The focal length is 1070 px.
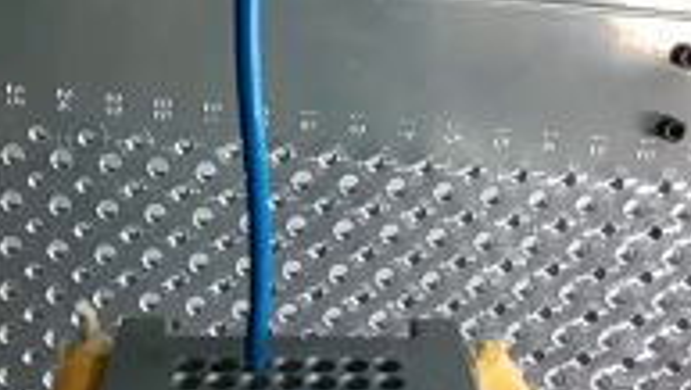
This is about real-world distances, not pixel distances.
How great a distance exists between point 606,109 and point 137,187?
0.196m

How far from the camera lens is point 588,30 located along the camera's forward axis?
440 millimetres

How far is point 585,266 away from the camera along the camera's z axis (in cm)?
46.8

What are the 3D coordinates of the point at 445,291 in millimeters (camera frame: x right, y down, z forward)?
(43, 42, 467)

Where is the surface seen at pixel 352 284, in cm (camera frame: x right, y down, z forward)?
(0.3, 3.9, 46.3)

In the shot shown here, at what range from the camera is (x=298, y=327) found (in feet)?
1.530

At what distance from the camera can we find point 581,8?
1.443 ft

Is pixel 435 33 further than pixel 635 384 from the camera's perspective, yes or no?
No

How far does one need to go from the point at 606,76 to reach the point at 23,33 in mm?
235

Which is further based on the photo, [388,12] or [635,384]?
[635,384]

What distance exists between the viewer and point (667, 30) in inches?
17.41

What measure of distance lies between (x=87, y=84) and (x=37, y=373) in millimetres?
131

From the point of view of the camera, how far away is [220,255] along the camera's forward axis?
455 millimetres

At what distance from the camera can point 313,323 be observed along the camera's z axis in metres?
0.466

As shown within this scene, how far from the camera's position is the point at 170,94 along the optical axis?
43.5 centimetres

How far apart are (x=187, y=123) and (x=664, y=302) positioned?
22.0 centimetres

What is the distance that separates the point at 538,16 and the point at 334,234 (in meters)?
0.121

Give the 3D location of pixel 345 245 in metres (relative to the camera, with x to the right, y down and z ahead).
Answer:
(0.000, 0.021, 0.457)

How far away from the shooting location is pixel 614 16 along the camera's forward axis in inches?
17.29

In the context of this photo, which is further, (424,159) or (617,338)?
(617,338)

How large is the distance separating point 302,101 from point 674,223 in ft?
0.544
